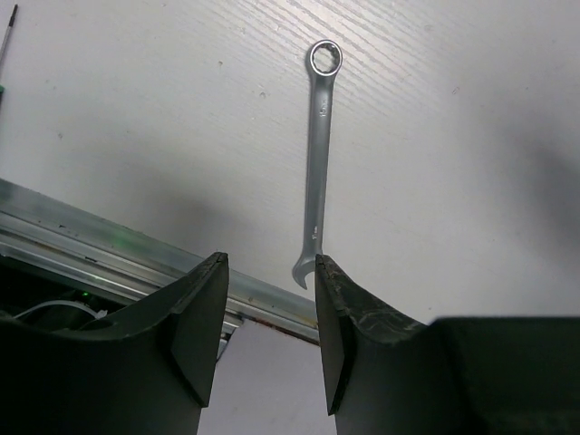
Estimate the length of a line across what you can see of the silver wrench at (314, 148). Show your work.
True span ≈ 18.8 cm
Edge pixels: (300, 285), (326, 40)
Span in the image = sqrt((326 - 300)^2 + (285 - 40)^2) = 246 px
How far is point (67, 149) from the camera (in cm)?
24.4
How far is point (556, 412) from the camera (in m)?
0.029
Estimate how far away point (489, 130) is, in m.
0.276
